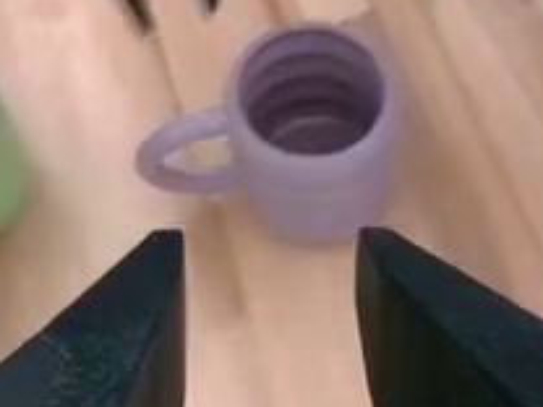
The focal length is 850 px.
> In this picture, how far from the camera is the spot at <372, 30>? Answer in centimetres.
53.5 cm
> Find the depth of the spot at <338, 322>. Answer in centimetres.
46.8 cm
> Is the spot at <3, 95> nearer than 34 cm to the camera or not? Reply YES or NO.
NO
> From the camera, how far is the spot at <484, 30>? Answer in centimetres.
52.9 cm
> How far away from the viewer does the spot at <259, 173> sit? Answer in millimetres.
413 mm
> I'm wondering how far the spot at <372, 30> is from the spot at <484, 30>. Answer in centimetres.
6.9 cm
